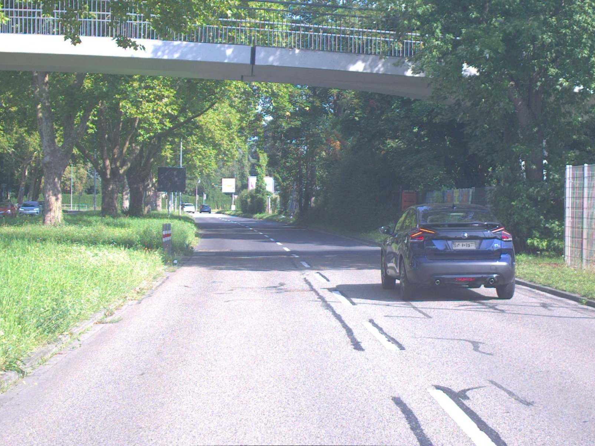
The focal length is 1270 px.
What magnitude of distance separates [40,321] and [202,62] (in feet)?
70.7

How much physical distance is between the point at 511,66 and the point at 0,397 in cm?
2024

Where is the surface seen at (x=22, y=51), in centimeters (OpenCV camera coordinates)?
(-726, -449, 3356)

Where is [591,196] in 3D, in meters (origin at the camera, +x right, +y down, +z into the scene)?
(5.88, -0.54, 25.54)

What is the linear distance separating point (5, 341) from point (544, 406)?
4874 millimetres

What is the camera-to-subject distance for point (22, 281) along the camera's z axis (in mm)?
15660

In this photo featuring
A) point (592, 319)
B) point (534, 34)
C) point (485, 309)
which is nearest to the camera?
point (592, 319)

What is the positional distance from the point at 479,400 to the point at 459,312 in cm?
785

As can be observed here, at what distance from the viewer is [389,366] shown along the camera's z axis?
1219cm

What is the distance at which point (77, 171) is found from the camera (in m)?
48.3

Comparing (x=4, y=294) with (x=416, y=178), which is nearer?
(x=4, y=294)

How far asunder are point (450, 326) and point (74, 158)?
33.8 m

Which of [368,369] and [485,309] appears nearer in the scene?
[368,369]

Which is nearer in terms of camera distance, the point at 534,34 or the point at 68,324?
the point at 68,324

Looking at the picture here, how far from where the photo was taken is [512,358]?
1287 centimetres

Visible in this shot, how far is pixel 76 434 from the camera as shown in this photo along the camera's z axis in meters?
8.57

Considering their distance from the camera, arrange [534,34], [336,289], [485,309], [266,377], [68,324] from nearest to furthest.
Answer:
[266,377], [68,324], [485,309], [336,289], [534,34]

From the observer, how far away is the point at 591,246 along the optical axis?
25.5 meters

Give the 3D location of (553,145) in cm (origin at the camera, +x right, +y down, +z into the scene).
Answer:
(574, -172, 2858)

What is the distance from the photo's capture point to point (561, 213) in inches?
1164

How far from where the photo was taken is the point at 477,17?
28.2 metres

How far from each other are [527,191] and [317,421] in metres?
21.1

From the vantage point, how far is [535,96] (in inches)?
1173
